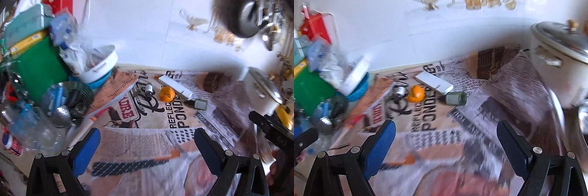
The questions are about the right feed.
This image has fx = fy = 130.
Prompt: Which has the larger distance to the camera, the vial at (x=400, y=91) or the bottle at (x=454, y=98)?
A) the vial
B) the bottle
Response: A

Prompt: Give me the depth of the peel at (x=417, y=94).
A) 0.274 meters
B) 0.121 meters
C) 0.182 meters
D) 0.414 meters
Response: D

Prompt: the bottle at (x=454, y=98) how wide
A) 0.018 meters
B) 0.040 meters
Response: B

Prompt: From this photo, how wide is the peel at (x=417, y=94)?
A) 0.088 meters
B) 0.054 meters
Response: B

